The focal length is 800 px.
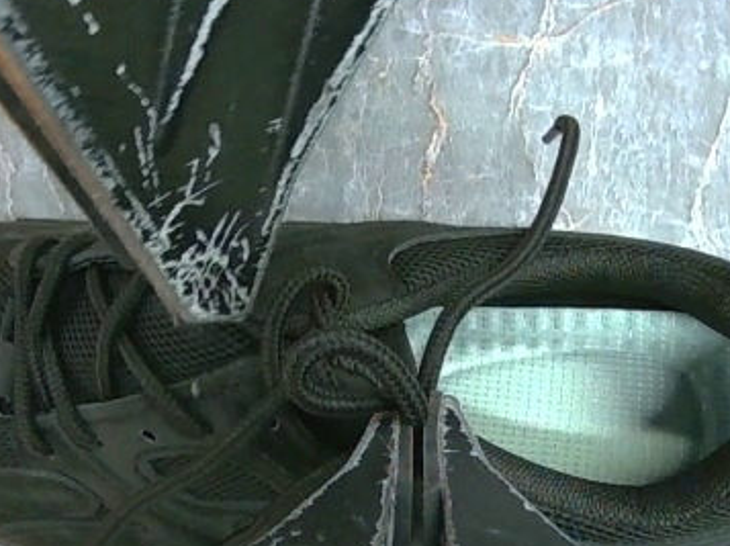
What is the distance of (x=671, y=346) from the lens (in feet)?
0.650

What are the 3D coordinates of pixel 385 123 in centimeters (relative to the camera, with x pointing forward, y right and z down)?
(28.2, 0.8, -5.1)

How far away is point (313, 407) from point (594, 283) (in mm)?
72

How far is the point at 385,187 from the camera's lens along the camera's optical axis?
0.276 meters

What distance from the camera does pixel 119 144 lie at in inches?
4.27

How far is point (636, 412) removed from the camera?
0.198m

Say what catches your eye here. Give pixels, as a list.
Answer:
- laces (348, 362)

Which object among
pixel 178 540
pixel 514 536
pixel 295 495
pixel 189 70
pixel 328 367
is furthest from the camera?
pixel 178 540

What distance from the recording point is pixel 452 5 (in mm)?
292

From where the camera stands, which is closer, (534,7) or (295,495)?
(295,495)

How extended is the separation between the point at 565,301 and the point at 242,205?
9.4 cm

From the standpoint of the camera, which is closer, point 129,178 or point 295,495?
point 129,178

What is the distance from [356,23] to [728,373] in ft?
0.443

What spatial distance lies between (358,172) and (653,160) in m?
0.101

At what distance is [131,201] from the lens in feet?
0.372

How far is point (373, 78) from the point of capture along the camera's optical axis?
0.940 ft

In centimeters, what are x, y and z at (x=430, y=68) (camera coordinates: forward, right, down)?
(28.6, 2.4, -7.2)

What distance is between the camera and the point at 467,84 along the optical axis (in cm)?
28.3
